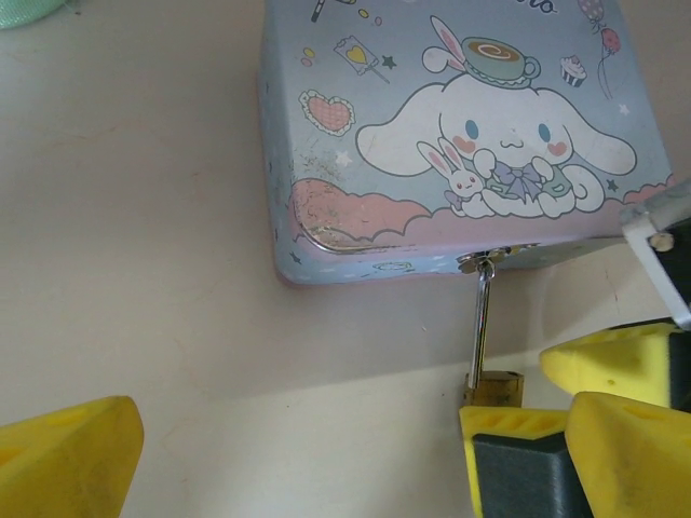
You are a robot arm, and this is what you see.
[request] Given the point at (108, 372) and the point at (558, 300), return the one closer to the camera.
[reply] point at (108, 372)
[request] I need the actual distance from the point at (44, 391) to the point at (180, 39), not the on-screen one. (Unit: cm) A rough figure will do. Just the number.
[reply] 18
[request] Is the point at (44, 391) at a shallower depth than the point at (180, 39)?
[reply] yes
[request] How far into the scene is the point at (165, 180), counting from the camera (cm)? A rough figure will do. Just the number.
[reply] 20
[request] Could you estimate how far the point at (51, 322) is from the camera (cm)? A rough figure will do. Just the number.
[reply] 17
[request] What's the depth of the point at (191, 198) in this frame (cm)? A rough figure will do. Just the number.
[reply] 20
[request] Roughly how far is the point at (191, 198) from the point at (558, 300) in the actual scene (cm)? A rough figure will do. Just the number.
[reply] 21
